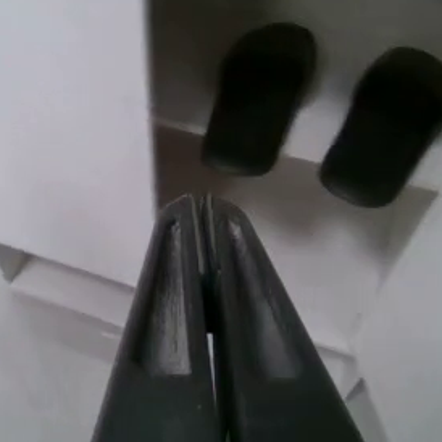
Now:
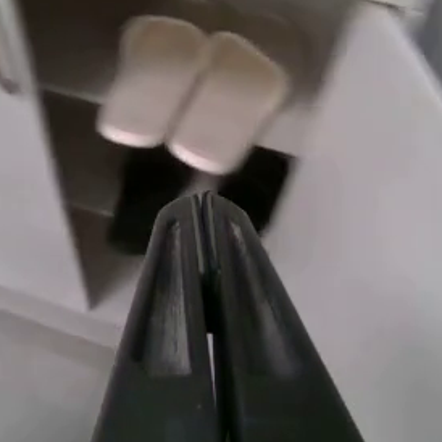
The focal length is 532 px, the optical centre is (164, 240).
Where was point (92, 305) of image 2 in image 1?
hidden
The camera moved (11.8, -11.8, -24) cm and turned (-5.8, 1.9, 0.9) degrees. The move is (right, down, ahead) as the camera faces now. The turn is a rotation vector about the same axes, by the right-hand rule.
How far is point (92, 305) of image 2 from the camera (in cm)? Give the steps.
Same point in image 1: hidden, so can't triangulate
Depth ≈ 96.7 cm
